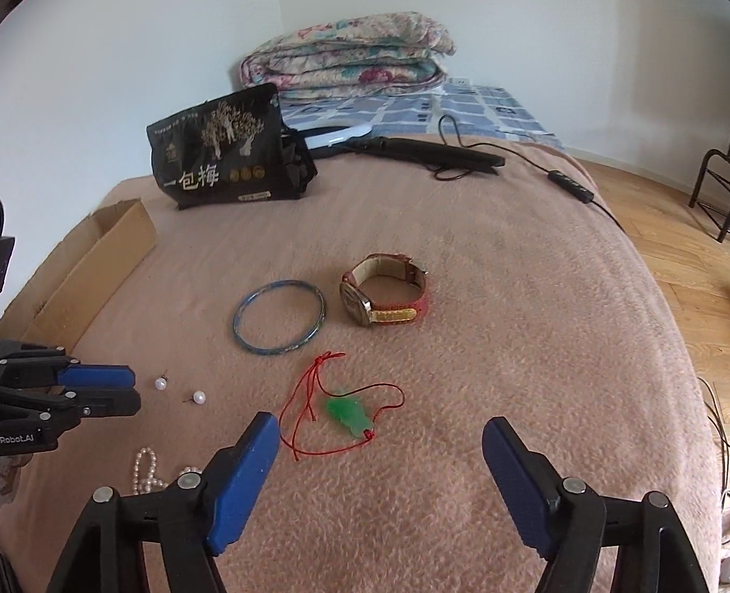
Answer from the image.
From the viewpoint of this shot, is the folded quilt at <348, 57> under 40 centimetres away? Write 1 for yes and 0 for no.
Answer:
0
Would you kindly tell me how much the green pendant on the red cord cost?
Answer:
Can't tell from the photo
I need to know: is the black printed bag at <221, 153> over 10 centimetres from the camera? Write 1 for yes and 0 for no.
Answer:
1
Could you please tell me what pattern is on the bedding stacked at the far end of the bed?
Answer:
A colourful floral pattern
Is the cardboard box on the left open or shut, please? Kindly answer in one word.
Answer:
Open
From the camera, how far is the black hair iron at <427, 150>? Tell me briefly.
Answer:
About 39.7 centimetres.
